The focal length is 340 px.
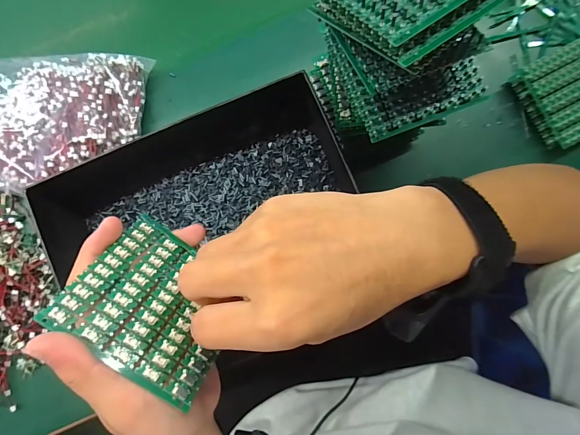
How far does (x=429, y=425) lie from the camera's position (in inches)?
14.69

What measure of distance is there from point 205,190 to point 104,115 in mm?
126

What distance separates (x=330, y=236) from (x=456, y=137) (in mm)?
270

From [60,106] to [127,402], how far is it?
26.5 centimetres

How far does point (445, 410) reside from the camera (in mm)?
359

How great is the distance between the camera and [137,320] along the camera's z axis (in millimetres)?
187

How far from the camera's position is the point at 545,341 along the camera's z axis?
268 mm

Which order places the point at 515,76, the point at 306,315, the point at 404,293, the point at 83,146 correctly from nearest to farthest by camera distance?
the point at 306,315 < the point at 404,293 < the point at 83,146 < the point at 515,76

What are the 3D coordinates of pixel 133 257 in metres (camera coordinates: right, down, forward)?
(-0.093, 0.024, 0.204)

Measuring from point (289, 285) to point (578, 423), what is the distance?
0.219m

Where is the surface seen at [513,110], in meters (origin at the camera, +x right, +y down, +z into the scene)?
(0.230, -0.110, 0.346)

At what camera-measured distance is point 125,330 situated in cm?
18.2

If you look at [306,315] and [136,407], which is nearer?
[306,315]

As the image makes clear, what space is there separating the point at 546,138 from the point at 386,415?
362 millimetres

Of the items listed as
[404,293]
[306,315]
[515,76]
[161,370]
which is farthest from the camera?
[515,76]

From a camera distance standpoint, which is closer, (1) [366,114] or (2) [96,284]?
(2) [96,284]

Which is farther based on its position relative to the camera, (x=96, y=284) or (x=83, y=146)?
(x=83, y=146)

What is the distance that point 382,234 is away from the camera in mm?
156

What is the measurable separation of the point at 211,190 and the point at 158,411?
6.75 inches

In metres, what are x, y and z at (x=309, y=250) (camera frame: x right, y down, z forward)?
(0.008, 0.014, 0.143)

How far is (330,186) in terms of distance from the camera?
304 mm

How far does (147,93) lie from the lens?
35.7 centimetres

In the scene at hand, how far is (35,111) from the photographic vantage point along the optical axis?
301mm
